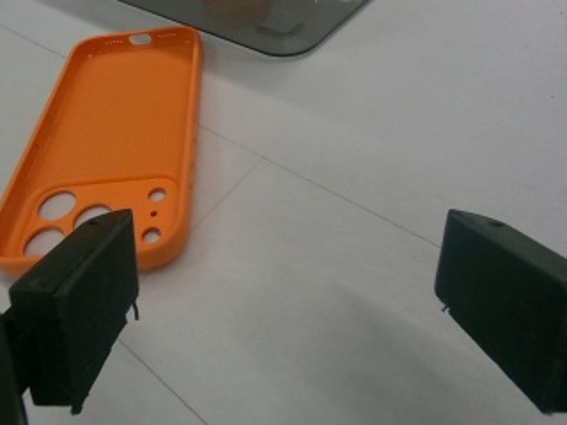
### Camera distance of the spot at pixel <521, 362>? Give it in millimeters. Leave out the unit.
74

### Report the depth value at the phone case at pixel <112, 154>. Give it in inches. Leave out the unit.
6.7

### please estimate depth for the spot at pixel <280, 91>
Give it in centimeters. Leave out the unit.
19.7

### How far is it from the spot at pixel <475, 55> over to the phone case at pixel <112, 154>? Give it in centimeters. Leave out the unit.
18.9

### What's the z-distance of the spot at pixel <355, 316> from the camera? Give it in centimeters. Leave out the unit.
13.0

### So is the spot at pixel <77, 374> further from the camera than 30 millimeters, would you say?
yes

